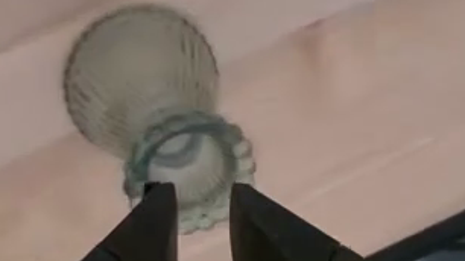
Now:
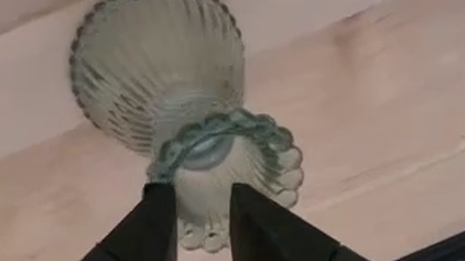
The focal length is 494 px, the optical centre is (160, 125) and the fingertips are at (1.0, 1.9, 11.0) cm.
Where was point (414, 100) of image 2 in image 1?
[379, 98]
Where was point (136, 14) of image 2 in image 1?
[118, 37]
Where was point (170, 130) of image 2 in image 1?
[138, 131]
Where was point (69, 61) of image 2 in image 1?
[62, 86]
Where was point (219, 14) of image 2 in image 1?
[190, 33]
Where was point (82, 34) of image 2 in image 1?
[73, 61]
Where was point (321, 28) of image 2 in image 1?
[285, 35]
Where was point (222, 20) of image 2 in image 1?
[193, 38]
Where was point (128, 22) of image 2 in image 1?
[111, 44]
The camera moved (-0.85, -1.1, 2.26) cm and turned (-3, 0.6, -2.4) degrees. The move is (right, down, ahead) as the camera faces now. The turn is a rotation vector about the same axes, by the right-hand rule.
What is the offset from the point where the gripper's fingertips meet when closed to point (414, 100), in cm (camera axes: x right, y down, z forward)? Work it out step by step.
In image 1: (379, 98)
Lens distortion: small
Corrected for the turn = (379, 98) rotated by (3, -0.6, 2.4) degrees = (375, 81)
Disparity in x = 375 − 414 = -39 px
Pixels from centre = 375 − 160 = 215 px
Depth = (focal length × move right − pixels from centre × move ahead) ÷ disparity = (494 × (-0.85) − 215 × 2.26) ÷ (-39) = (-419.9 − 485.9) ÷ (-39) = -905.8 ÷ (-39) = 23.2 cm
Right of the camera = (x − centre x) × depth ÷ focal length = (414 − 160) × 23.2 ÷ 494 = 11.9 cm
Down from the camera = (y − centre y) × depth ÷ focal length = (100 − 125) × 23.2 ÷ 494 = -1.2 cm
From the fingertips = (right, down, depth) − fingertips = (11.9, -1.2, 23.2) − (1.0, 1.9, 11.0) = (10.9, -3.1, 12.2) cm
Between the fingers? no
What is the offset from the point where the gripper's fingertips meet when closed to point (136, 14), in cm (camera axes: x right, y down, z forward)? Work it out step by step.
In image 1: (118, 37)
Lens distortion: small
Corrected for the turn = (118, 37) rotated by (3, -0.6, 2.4) degrees = (117, 8)
Disparity in x = 117 − 136 = -19 px
Pixels from centre = 117 − 160 = -43 px
Depth = (focal length × move right − pixels from centre × move ahead) ÷ disparity = (494 × (-0.85) − (-43) × 2.26) ÷ (-19) = (-419.9 − (-97.18)) ÷ (-19) = -322.72 ÷ (-19) = 17.0 cm
Right of the camera = (x − centre x) × depth ÷ focal length = (136 − 160) × 17.0 ÷ 494 = -0.8 cm
Down from the camera = (y − centre y) × depth ÷ focal length = (14 − 125) × 17.0 ÷ 494 = -3.8 cm
From the fingertips = (right, down, depth) − fingertips = (-0.8, -3.8, 17.0) − (1.0, 1.9, 11.0) = (-1.8, -5.7, 6.0) cm
Between the fingers? no
